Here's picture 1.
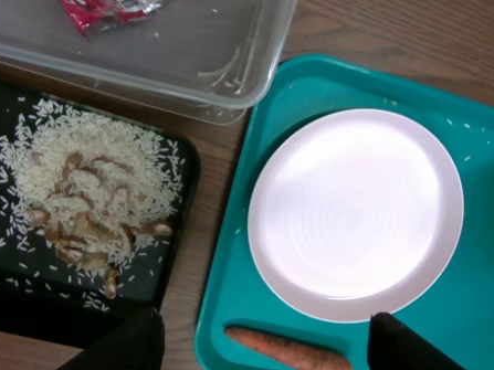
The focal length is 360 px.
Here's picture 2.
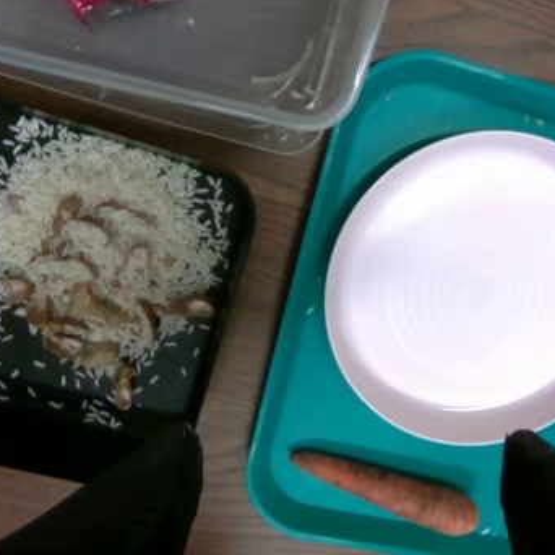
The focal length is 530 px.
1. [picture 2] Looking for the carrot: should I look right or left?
right
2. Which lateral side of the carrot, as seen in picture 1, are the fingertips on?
left
